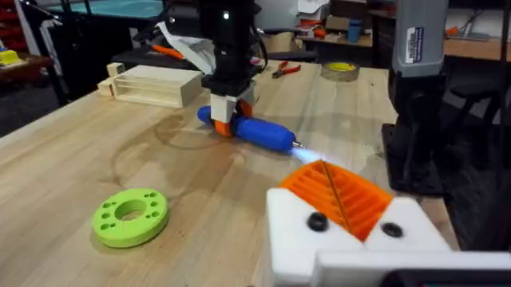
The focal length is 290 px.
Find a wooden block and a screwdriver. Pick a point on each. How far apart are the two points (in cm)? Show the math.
Wooden block: pixel (156, 86), depth ≈ 66.3 cm
Screwdriver: pixel (268, 135), depth ≈ 50.0 cm
Offset across the image ≈ 27.3 cm
Depth offset = 66.3 - 50.0 = 16.3 cm
Straight-line distance = √(offset across the image² + depth offset²) = √(27.3² + 16.3²) = 31.8 cm
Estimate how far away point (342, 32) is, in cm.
198.8
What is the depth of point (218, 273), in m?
0.311
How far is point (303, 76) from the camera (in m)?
0.831
